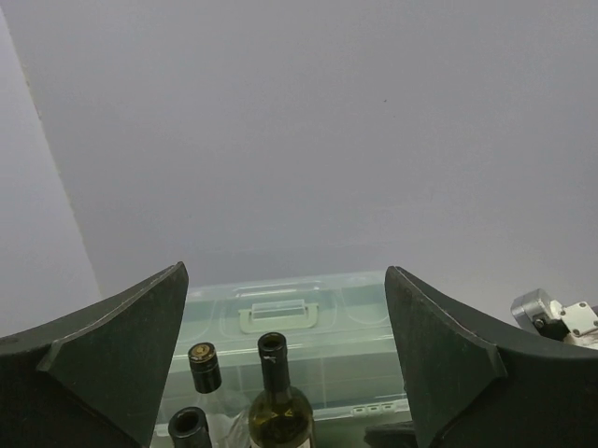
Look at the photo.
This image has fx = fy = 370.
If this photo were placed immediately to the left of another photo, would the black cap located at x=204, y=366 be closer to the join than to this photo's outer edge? no
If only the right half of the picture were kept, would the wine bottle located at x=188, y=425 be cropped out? yes
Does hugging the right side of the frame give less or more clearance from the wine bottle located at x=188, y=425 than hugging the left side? more
